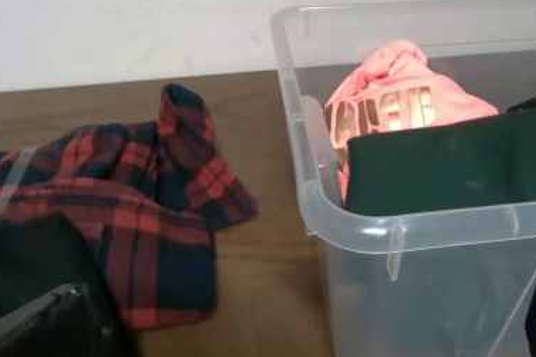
(1) Is the plaid cloth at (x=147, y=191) less than 4 inches from the gripper's fingertips?
Solution: no
(2) Is the gripper's aim off the pink garment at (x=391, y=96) by no more than 2 inches?
Solution: no
(3) Forward distance along the tool axis, fingertips to the pink garment, in inches? Round it.
Solution: 11 inches
